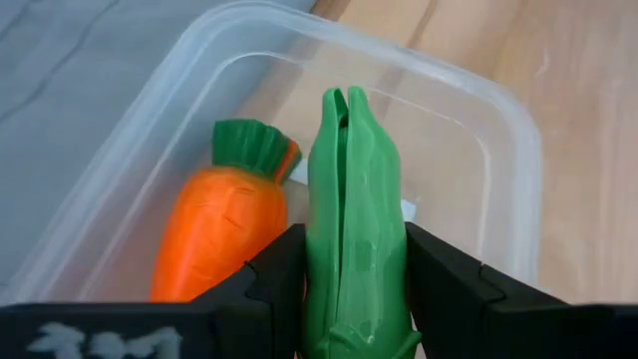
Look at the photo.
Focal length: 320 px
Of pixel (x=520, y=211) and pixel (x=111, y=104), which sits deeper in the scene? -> Pixel (x=520, y=211).
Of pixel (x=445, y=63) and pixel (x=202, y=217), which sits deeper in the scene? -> Pixel (x=445, y=63).
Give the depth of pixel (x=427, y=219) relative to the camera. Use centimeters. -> 14.5 cm.
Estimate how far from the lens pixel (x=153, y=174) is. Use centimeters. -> 12.7 cm.
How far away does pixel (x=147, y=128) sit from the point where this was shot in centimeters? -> 12.8 cm.
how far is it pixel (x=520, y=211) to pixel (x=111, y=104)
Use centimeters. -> 18.7 cm.
